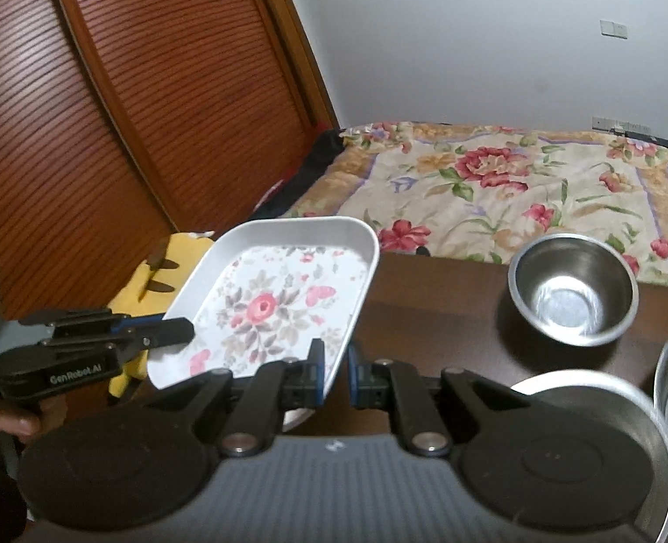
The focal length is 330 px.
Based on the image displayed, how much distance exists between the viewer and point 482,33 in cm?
126.1

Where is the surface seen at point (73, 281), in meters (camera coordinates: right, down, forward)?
(-0.646, 0.024, 0.613)

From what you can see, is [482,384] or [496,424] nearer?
[496,424]

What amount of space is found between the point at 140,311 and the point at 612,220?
118.0cm

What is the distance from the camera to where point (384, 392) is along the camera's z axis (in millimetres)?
97

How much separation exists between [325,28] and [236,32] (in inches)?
44.40

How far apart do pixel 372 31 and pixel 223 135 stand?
1.326m

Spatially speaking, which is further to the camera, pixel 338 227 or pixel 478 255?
pixel 478 255

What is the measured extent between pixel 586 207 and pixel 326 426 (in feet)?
2.778

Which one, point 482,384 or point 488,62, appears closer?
point 482,384

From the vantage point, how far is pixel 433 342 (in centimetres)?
27.6

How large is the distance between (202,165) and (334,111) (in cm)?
150.1

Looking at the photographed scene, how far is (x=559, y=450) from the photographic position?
1.70 inches

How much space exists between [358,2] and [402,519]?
214.2 centimetres

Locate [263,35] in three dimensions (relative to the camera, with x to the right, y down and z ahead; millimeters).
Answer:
(-259, -862, 933)

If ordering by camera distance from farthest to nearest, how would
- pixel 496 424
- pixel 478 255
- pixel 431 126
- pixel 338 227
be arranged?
pixel 431 126
pixel 478 255
pixel 338 227
pixel 496 424

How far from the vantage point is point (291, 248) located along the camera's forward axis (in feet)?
0.723

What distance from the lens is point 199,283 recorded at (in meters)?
0.218

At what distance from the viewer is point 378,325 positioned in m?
0.311

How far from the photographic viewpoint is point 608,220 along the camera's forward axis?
599 millimetres

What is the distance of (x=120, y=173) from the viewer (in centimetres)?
68.4

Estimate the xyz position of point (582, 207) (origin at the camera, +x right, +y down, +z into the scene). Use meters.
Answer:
(0.661, -0.169, 0.663)

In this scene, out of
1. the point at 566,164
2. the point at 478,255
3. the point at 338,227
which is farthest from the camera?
the point at 566,164
